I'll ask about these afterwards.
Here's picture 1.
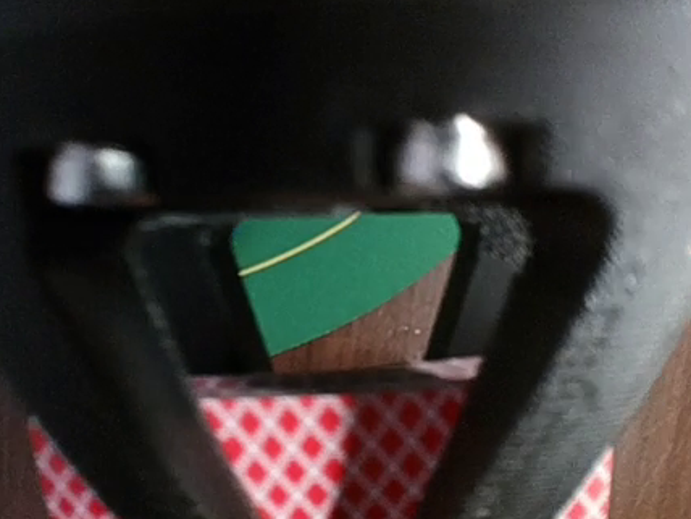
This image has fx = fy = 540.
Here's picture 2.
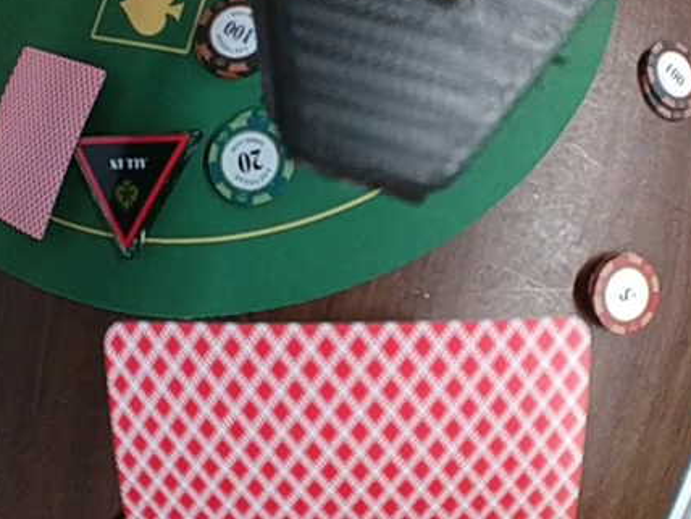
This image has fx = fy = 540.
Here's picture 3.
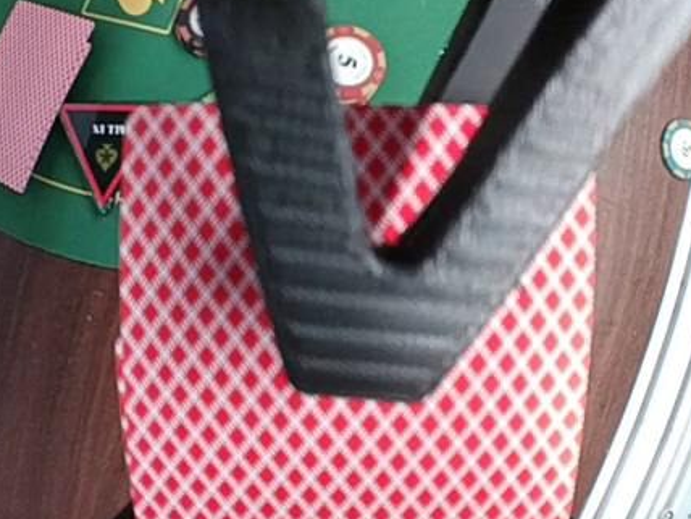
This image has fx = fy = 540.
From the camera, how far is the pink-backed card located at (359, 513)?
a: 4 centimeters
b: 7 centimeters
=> b
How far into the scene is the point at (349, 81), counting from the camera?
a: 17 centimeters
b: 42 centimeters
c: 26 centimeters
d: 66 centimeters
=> c
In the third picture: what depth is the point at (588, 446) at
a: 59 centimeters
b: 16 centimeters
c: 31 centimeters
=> c
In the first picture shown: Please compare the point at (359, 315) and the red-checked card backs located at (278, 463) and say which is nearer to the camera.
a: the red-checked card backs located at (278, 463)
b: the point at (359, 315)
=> a
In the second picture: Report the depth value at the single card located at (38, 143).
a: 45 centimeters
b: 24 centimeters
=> b
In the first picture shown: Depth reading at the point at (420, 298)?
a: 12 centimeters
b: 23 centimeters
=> b
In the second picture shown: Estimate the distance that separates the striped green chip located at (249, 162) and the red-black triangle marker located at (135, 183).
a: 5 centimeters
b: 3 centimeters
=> a
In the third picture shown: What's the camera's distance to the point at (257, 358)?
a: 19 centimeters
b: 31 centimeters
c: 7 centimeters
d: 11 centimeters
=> c
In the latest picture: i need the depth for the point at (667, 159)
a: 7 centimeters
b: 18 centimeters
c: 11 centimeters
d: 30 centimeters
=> d
